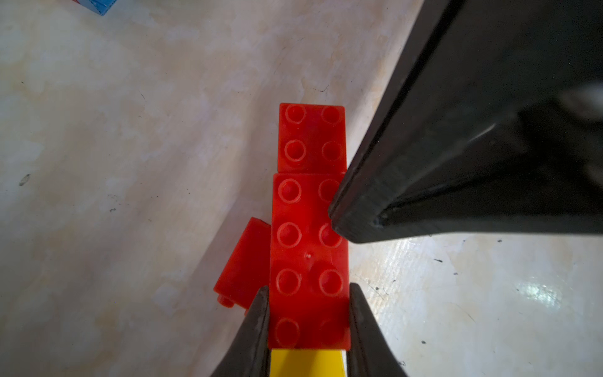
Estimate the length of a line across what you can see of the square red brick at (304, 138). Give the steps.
Actual size ≈ 3.1 cm
Opposite edges: (278, 138), (345, 140)
Apparent size = √((345 − 278)² + (140 − 138)²) = 67 px
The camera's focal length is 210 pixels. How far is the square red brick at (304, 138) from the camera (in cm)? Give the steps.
Distance from the camera = focal length × actual size ÷ apparent size = 210 × 3.1 ÷ 67 = 9.7 cm
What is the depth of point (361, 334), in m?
0.068
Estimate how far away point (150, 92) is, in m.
0.155
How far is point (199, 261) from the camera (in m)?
0.136
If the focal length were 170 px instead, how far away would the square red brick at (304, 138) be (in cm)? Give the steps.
Distance from the camera = focal length × actual size ÷ apparent size = 170 × 3.1 ÷ 67 = 7.9 cm
